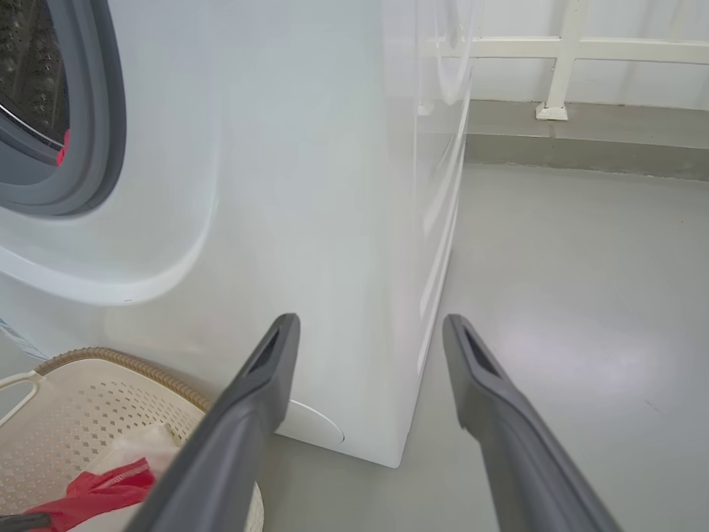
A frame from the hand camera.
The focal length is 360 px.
[request] Need the closer of the point at (551, 234) and the point at (218, 363) to the camera.
[reply] The point at (218, 363).
[request] Let me know the depth of the point at (501, 226).
[reply] Approx. 0.672 meters.
[request] camera to the point at (102, 273) distance pls
[reply] Approx. 0.305 meters.
[request] Give me the direct distance from the point at (569, 226) to the point at (310, 284).
[reply] Approx. 0.626 meters.
[request] Work out how far the point at (102, 273) is from the point at (551, 234).
[reply] Approx. 0.667 meters.
[request] farther from camera: the point at (569, 226) or the point at (310, 284)?
[reply] The point at (569, 226).
[request] Compute the depth of the point at (72, 156) in camera coordinates.
[reply] Approx. 0.208 meters.
